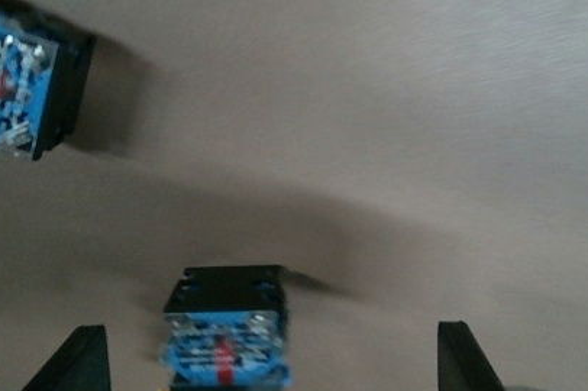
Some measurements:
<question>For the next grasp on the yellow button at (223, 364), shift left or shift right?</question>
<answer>Left</answer>
